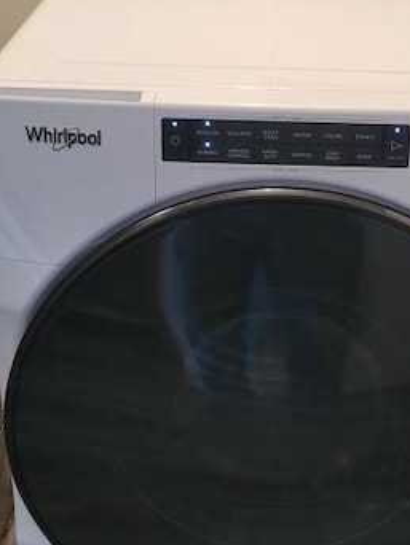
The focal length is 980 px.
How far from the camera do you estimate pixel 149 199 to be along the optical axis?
0.98 metres

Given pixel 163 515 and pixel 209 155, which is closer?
pixel 209 155

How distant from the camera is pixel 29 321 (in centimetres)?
104

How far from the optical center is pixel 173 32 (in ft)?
3.68

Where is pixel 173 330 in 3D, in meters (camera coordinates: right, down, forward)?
(-0.03, 0.06, 1.02)

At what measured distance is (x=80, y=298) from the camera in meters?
1.01

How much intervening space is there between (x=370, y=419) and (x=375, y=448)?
0.14ft

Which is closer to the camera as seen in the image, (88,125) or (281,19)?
(88,125)

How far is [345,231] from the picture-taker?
0.96 m

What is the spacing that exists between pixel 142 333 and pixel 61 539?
1.01 feet

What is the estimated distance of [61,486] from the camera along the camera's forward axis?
1.13 m

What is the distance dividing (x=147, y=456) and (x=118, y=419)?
0.19 feet

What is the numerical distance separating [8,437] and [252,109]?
0.46 metres

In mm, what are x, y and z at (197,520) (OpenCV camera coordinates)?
(-9, 290, 1146)

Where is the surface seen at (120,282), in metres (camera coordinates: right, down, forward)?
(-0.08, 0.01, 1.00)

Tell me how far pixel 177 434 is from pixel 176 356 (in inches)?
4.2

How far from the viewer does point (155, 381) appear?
1051 millimetres

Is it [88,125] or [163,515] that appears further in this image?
[163,515]

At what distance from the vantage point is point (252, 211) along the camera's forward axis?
3.12 feet

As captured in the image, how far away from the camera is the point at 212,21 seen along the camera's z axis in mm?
1162

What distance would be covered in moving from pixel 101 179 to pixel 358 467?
0.43m
